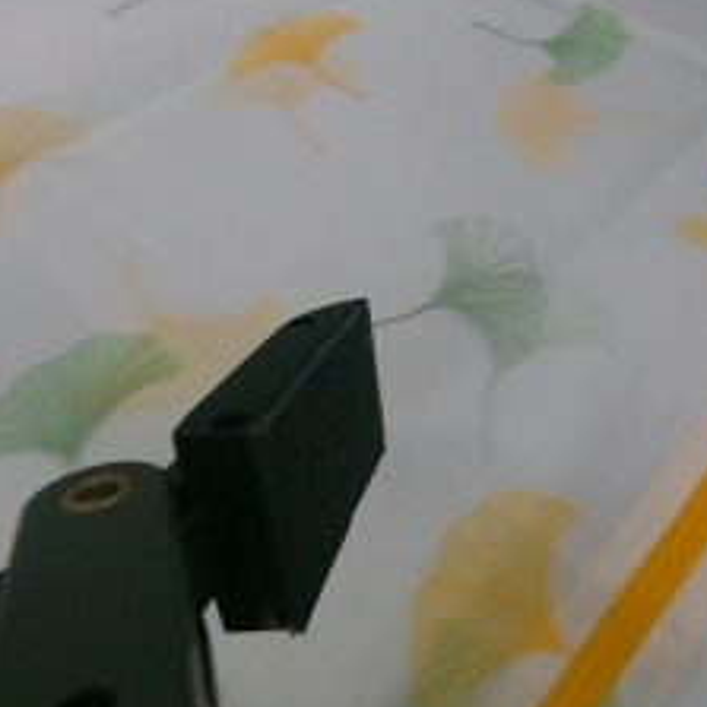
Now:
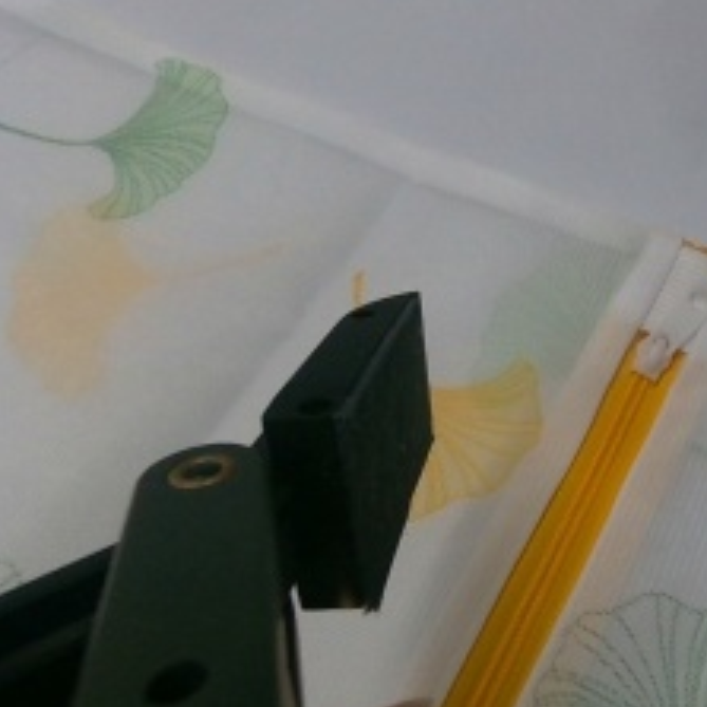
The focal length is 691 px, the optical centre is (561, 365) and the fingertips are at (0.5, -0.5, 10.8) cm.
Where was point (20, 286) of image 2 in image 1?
[505, 109]
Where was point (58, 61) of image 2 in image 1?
out of view
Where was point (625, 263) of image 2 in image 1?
out of view
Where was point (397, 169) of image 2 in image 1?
out of view
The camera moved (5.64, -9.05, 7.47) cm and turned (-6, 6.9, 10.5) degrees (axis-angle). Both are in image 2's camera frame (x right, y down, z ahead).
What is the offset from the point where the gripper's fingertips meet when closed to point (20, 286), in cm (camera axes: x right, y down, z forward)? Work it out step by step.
Match in image 1: (505, 109)
Lens distortion: small
Without the rotation = (505, 109) rotated by (6, -6.9, -10.5) degrees = (360, 40)
Parallax in x = 360 − 20 = 340 px
Pixels from centre = 360 − 561 = -201 px
Depth = (focal length × move right − pixels from centre × move ahead) / parallax = (691 × 5.64 − (-201) × 7.47) / 340 = (3897.24 − (-1501.47)) / 340 = 5398.71 / 340 = 15.9 cm
Right of the camera ≈ -12.6 cm
Down from the camera ≈ -1.8 cm
Offset = (right, down, depth) − fingertips = (-12.6, -1.8, 15.9) − (0.5, -0.5, 10.8) = (-13.1, -1.3, 5.1) cm
Would the fingertips close on that exact spot? no
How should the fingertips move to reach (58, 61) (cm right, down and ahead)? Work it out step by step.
Match in image 1: out of view, so can't triangulate
Depth ≈ 19.2 cm
Right of the camera ≈ -14.2 cm
Down from the camera ≈ -8.5 cm
Offset = (right, down, depth) − fingertips = (-14.2, -8.5, 19.2) − (0.5, -0.5, 10.8) = (-14.7, -8.0, 8.4) cm
Would the fingertips close on that exact spot? no
